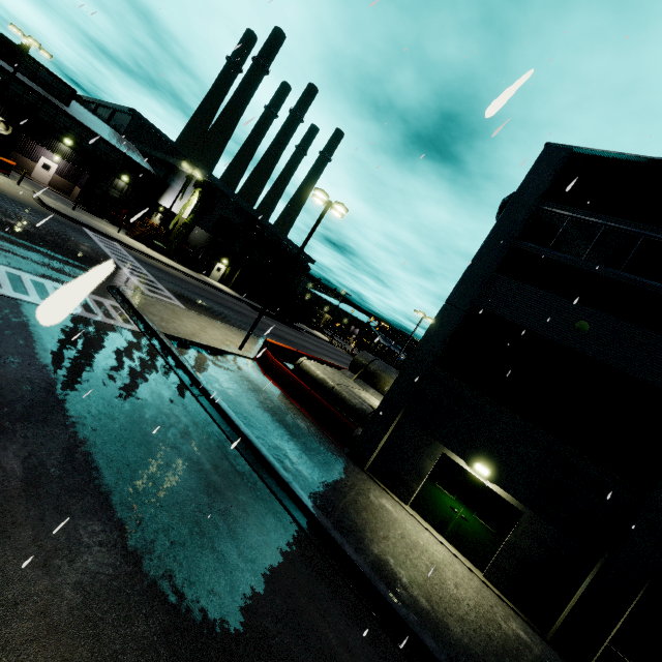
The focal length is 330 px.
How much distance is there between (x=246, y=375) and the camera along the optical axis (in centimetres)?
1602

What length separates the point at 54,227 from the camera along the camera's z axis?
21.7 meters

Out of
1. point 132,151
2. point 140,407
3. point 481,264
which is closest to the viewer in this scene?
point 140,407

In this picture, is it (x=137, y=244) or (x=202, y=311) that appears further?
(x=137, y=244)

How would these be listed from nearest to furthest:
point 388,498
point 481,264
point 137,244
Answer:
point 388,498, point 481,264, point 137,244

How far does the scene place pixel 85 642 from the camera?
12.8 feet

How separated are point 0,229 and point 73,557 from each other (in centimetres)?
1772

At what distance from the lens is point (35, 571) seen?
13.9 ft

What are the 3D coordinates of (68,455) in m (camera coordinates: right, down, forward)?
(-4.86, 2.31, 6.14)

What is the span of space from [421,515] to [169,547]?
9.62 meters

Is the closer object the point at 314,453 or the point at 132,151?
the point at 314,453

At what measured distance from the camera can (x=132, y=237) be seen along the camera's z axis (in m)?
36.1

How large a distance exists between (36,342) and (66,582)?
6.93 meters

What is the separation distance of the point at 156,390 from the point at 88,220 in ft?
93.9

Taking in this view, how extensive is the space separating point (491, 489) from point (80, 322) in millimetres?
15313

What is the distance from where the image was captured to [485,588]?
10359 millimetres

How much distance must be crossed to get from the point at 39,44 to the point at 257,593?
36.5 m

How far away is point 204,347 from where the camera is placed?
1630cm

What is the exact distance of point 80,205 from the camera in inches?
1479

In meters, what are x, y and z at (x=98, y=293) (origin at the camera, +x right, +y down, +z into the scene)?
(-10.56, -1.72, 15.05)

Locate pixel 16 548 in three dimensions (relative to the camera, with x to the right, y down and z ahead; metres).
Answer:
(-4.13, 2.86, 4.34)

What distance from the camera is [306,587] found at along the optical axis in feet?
21.4
